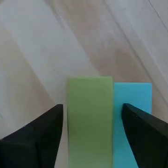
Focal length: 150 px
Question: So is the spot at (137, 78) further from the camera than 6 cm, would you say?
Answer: yes

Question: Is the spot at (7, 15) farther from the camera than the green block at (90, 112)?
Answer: yes

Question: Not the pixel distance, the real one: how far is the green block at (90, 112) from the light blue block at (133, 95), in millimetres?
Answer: Roughly 34 mm.

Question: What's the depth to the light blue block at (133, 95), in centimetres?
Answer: Depth: 10.7 cm.

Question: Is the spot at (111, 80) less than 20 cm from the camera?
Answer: yes

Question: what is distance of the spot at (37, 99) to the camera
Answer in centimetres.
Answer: About 12.5 cm from the camera.

